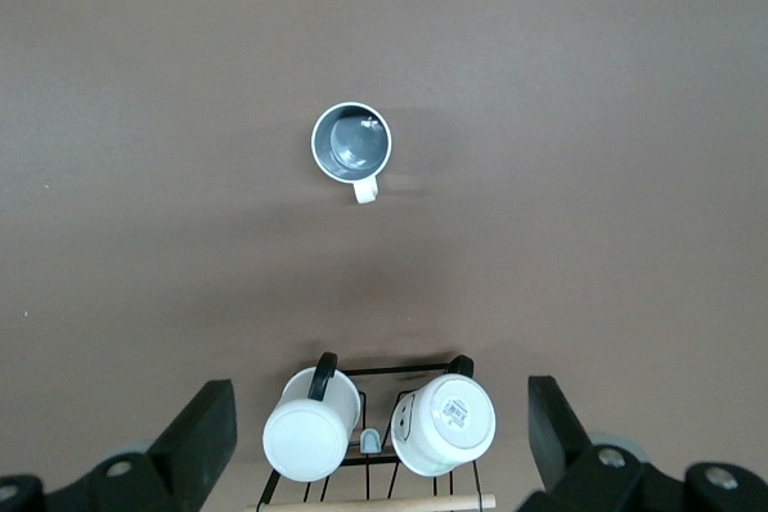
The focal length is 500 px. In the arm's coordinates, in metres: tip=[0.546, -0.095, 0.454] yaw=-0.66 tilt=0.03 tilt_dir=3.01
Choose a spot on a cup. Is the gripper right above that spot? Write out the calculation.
Cup: pixel (444, 421)
Going straight down, the gripper lands at: (410, 205)
Gap right in the image ≈ 0.034 m
Gap up in the image ≈ -0.202 m
Image right, in the arm's axes = (cos(yaw), sin(yaw)) = (cos(-0.66), sin(-0.66)) = (0.790, -0.613)
Image up, in the arm's axes = (-sin(yaw), cos(yaw)) = (0.613, 0.790)
Move = gap right × image right + gap up × image up = 0.034 × (0.790, -0.613) + (-0.202) × (0.613, 0.790) = (-0.097, -0.180) m
New position = tip + move = (0.546, -0.095) + (-0.097, -0.180) = (0.449, -0.275) m
Length of the move = √((-0.097)² + (-0.180)²) = 0.204 m
Lined up (within 0.02 m)? 0.204 ≥ 0.02, so no
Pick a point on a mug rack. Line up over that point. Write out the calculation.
Mug rack: pixel (461, 364)
Going straight down, the gripper lands at: (410, 205)
Gap right in the image ≈ 0.056 m
Gap up in the image ≈ -0.177 m
Image right, in the arm's axes = (cos(yaw), sin(yaw)) = (cos(-0.66), sin(-0.66)) = (0.790, -0.613)
Image up, in the arm's axes = (-sin(yaw), cos(yaw)) = (0.613, 0.790)
Move = gap right × image right + gap up × image up = 0.056 × (0.790, -0.613) + (-0.177) × (0.613, 0.790) = (-0.064, -0.174) m
New position = tip + move = (0.546, -0.095) + (-0.064, -0.174) = (0.482, -0.269) m
Length of the move = √((-0.064)² + (-0.174)²) = 0.185 m
Lined up already (within 0.02 m)? 0.185 ≥ 0.02, so no
